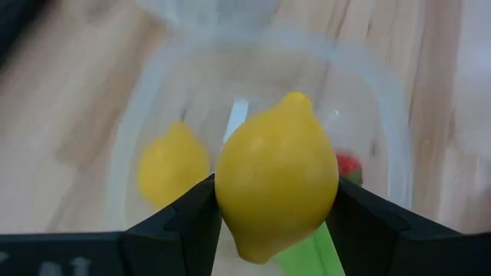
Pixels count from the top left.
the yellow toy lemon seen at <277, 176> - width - 4.2 centimeters.
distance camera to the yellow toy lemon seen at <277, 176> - 7.4 centimeters.
